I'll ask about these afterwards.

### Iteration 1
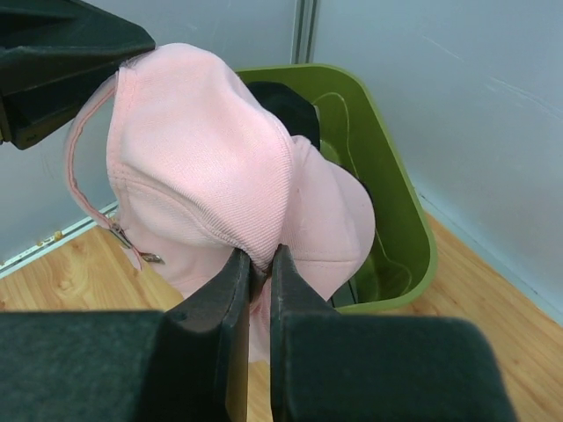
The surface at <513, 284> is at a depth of 21 inches.
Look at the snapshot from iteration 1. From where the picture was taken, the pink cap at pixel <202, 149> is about 6 inches away.

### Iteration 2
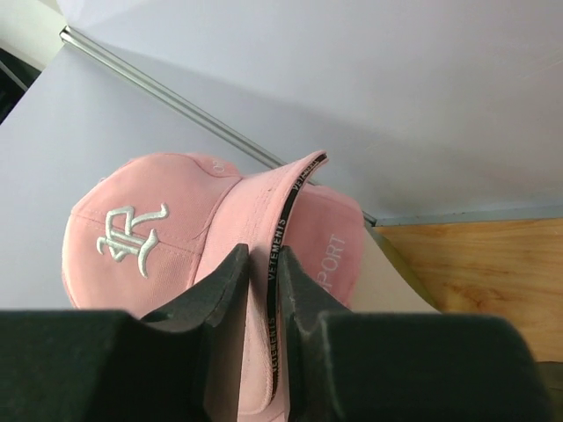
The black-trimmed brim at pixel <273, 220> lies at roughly 5 inches from the camera.
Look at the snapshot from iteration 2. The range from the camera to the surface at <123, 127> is 33 inches.

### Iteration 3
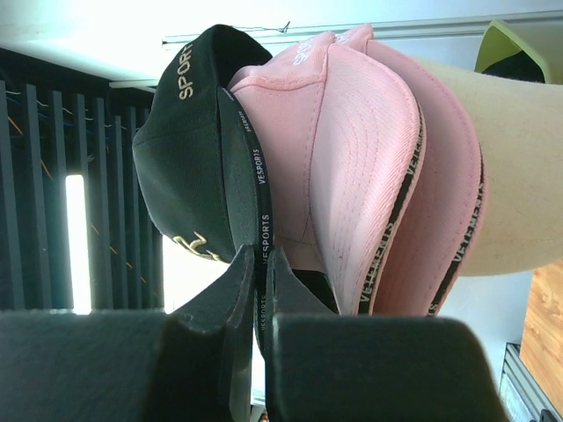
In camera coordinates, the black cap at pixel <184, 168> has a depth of 7 inches.

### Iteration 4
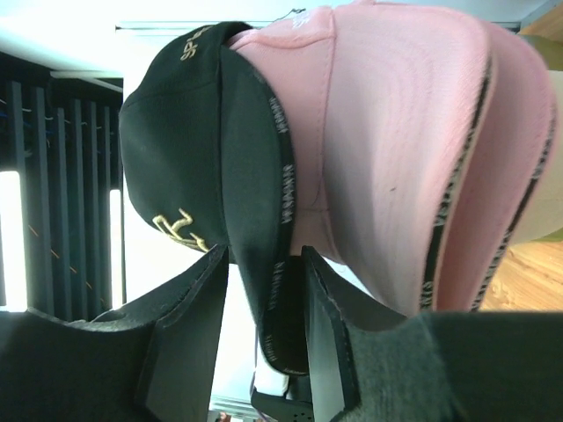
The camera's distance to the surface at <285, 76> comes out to 5 inches.
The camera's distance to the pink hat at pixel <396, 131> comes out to 4 inches.
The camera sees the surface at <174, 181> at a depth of 6 inches.
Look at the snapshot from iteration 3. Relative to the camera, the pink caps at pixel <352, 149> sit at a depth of 5 inches.
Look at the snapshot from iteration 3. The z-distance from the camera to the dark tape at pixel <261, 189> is 6 inches.
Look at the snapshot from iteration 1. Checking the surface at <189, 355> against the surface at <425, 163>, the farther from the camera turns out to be the surface at <425, 163>.
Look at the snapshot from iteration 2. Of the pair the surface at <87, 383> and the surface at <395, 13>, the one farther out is the surface at <395, 13>.
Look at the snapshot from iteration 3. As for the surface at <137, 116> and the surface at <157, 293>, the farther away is the surface at <157, 293>.
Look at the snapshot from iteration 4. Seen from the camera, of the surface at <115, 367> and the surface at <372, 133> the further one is the surface at <372, 133>.
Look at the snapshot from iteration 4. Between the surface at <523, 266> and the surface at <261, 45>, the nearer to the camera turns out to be the surface at <261, 45>.
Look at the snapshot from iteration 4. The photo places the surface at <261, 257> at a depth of 5 inches.
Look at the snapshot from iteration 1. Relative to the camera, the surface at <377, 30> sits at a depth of 21 inches.
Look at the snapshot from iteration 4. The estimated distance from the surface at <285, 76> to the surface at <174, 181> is 3 inches.
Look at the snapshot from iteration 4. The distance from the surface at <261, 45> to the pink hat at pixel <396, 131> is 3 inches.
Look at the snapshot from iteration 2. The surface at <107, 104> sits 33 inches from the camera.
